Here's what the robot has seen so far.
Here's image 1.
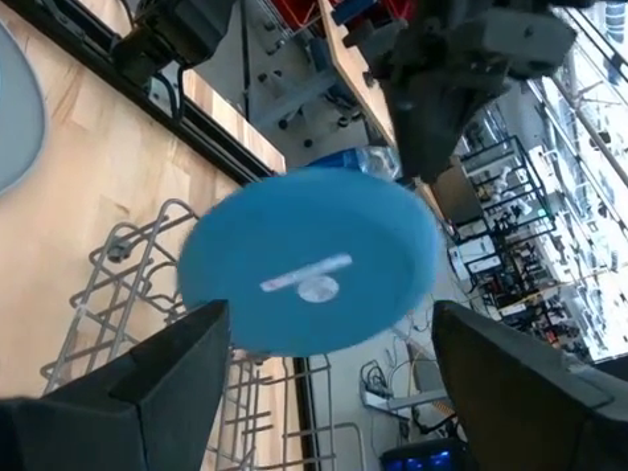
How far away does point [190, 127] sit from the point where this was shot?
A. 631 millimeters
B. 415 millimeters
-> A
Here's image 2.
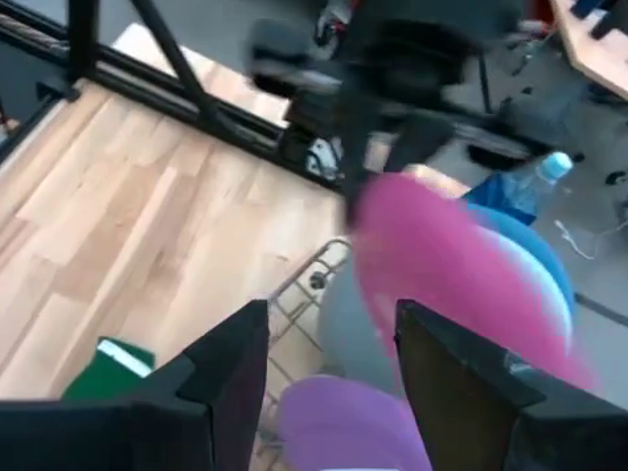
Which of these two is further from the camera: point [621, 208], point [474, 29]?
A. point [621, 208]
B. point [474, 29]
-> A
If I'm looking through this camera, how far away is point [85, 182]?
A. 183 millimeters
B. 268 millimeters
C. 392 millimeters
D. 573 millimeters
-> D
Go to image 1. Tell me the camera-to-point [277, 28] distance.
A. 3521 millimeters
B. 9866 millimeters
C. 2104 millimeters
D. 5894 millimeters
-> A
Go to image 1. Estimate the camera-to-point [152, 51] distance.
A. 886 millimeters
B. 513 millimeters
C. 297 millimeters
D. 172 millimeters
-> B
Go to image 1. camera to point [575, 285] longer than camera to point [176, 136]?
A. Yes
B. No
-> A
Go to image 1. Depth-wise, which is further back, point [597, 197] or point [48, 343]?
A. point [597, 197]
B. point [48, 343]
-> A
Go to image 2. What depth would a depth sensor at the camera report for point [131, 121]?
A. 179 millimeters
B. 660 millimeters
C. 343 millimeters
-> B
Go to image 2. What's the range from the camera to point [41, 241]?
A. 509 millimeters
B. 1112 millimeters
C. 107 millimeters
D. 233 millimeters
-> A
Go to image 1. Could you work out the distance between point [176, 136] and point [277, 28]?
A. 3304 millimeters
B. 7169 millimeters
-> A
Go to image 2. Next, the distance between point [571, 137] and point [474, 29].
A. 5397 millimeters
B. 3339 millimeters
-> B
